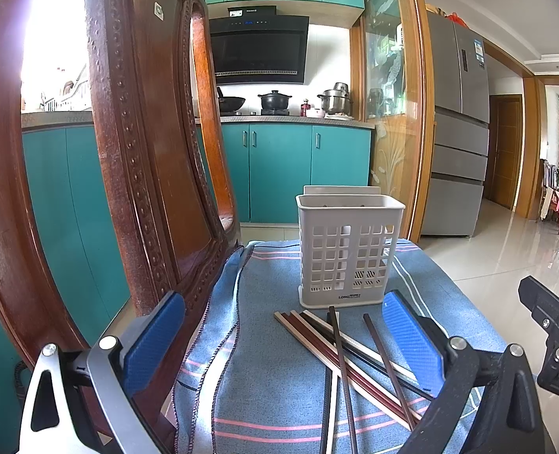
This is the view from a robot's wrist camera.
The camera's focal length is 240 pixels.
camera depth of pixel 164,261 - 194 millimetres.
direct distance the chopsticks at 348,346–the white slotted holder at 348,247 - 129 millimetres.
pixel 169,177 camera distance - 223 millimetres.
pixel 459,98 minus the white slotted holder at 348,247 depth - 920 millimetres.
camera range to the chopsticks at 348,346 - 262 millimetres.
